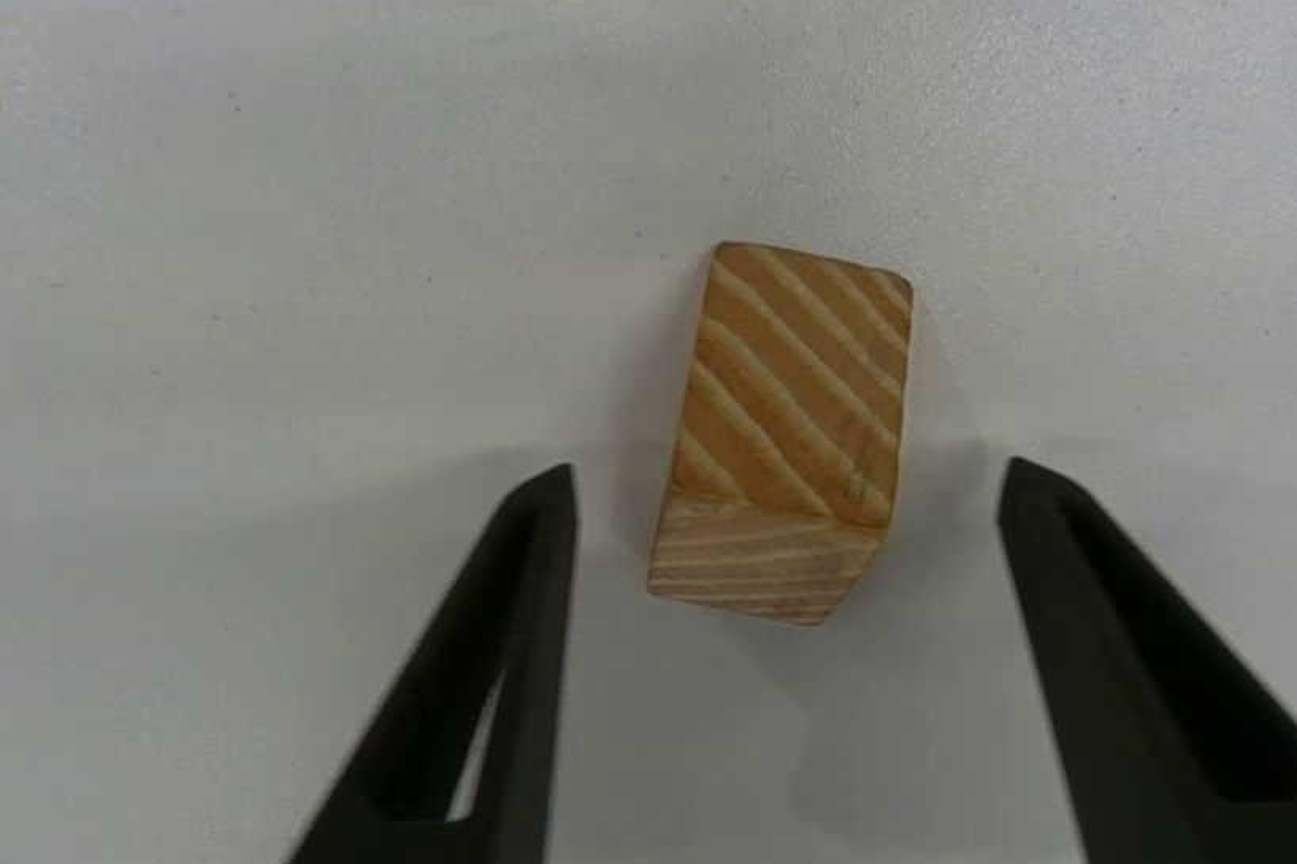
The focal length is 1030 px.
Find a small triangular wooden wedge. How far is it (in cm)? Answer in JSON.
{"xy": [787, 419], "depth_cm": 11.6}
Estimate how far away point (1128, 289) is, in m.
0.127
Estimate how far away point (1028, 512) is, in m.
0.121
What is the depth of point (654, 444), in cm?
13.3
